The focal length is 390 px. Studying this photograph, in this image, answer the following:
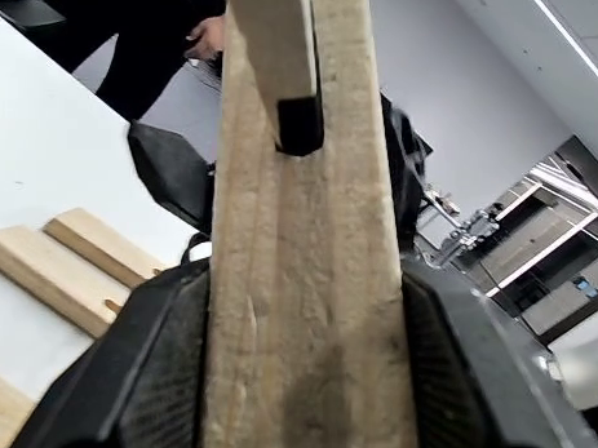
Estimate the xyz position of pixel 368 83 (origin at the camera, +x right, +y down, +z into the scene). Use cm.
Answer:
(1.7, -3.4, 9.5)

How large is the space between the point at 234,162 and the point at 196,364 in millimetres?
45

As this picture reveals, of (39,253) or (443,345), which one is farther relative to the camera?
(39,253)

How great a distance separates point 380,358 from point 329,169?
0.134ft

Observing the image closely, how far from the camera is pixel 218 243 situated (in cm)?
8.5

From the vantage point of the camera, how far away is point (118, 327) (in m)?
0.064

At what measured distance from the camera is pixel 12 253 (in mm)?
299

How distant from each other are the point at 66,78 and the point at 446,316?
69.6 cm

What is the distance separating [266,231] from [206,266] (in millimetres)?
15

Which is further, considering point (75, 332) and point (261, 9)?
point (75, 332)

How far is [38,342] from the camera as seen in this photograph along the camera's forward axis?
28.2cm

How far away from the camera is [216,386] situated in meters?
0.074

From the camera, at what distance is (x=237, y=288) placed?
8.1 cm

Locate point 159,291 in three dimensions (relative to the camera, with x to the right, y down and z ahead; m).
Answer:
(-0.026, 0.012, 0.072)

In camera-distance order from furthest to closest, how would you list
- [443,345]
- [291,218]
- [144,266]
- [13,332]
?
[144,266]
[13,332]
[291,218]
[443,345]

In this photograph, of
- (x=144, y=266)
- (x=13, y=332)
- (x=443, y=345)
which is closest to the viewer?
(x=443, y=345)

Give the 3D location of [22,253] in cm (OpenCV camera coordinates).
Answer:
(-21.5, 2.3, 30.3)

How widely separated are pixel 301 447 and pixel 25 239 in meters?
0.331

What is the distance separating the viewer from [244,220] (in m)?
0.086

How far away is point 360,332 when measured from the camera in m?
0.076

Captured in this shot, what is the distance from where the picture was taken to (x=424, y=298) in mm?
70

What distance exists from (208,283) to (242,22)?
50 mm

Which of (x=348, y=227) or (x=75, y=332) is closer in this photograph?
(x=348, y=227)
